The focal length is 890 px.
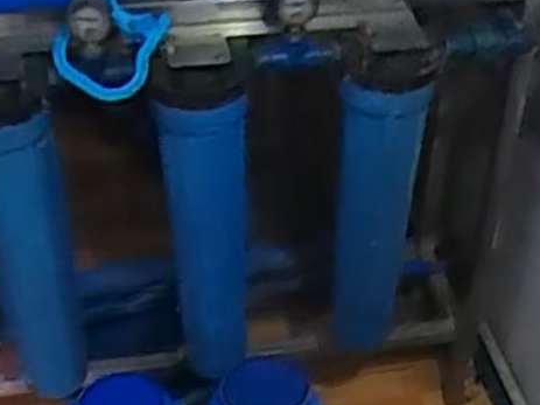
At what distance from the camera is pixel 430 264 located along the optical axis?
1.664 metres

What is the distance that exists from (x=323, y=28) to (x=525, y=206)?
1.605 feet

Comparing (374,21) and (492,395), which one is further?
(492,395)

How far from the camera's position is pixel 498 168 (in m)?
1.358

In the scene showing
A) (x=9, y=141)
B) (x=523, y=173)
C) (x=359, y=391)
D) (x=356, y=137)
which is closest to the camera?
(x=9, y=141)

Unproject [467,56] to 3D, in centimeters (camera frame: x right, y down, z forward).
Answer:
(25.0, -18.5, 113.0)

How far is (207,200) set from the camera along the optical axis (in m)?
1.440

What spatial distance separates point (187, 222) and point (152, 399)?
1.457 feet

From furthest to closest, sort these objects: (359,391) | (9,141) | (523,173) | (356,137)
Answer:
(359,391) > (523,173) > (356,137) > (9,141)

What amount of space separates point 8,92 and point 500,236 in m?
0.807

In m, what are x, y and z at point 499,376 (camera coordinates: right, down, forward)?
(0.410, 0.310, 1.574)

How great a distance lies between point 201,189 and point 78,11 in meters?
0.436

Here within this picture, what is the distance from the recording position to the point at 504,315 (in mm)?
1519

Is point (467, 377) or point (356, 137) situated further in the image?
point (467, 377)

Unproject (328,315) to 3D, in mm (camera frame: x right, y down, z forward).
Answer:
(112, 217, 1701)

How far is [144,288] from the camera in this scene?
1.676 meters

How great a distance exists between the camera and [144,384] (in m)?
1.192

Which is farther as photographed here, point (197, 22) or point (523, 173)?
point (523, 173)

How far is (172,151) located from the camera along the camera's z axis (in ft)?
4.090

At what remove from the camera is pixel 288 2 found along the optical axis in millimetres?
1051

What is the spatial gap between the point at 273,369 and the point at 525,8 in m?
0.577

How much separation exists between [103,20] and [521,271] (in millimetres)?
808

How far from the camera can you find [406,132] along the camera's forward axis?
3.829 feet
